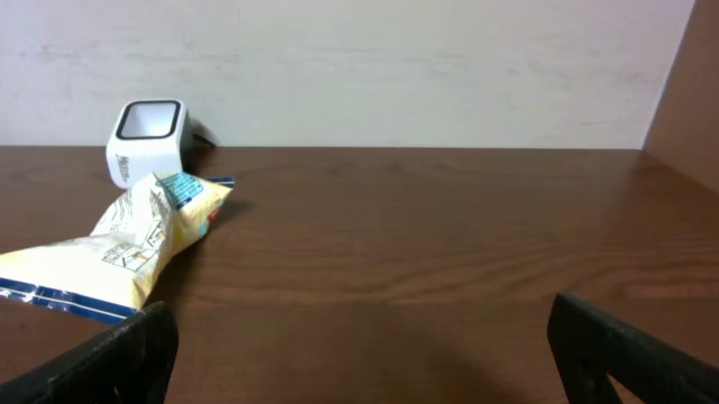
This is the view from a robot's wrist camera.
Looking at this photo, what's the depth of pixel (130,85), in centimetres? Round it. 55 cm
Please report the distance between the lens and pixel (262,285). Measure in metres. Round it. 0.33 m
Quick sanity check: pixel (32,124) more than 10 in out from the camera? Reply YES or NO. YES
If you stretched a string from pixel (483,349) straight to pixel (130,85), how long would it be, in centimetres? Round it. 59 cm
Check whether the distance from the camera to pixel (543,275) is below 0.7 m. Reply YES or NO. YES
